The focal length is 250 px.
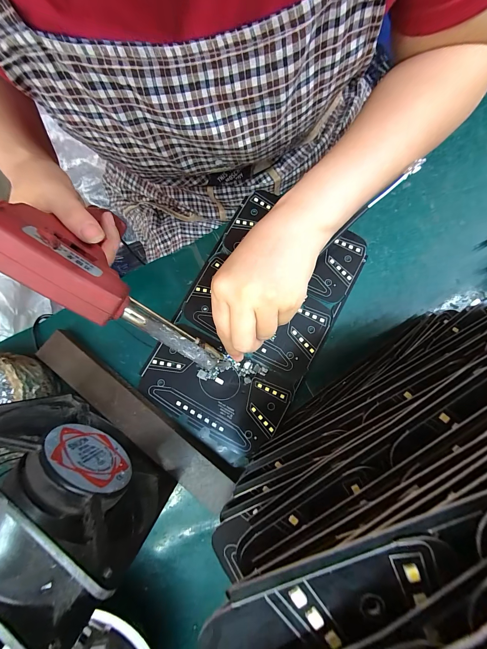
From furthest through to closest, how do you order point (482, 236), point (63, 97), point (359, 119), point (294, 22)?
point (482, 236) > point (359, 119) > point (63, 97) > point (294, 22)

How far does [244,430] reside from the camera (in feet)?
0.74

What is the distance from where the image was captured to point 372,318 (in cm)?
24.4

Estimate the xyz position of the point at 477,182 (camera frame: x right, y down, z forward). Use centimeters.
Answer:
(23.9, -14.5, 25.9)

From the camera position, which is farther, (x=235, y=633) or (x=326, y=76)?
(x=326, y=76)

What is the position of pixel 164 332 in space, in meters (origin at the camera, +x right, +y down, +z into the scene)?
(-0.059, 0.006, 0.190)

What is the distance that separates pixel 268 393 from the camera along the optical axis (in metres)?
0.23

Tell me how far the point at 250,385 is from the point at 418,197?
0.25 metres

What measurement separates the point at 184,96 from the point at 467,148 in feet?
0.94

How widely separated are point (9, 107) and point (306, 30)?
261 millimetres

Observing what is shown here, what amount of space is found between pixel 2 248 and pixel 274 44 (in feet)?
0.65

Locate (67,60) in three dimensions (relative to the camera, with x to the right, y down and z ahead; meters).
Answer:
(-0.107, -0.161, 0.155)

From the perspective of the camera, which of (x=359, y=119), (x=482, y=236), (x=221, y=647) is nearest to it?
(x=221, y=647)

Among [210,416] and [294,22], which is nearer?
[294,22]

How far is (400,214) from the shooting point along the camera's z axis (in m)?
0.26

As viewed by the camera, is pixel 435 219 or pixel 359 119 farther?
pixel 435 219

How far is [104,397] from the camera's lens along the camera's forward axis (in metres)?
0.22

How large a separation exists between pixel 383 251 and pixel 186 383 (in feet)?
0.76

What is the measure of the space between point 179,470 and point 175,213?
32.9 cm

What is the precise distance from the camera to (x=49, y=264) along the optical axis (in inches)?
5.82

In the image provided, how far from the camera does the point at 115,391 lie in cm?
22.1

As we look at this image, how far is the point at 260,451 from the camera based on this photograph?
22.2 centimetres

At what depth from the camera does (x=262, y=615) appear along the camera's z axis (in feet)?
0.22
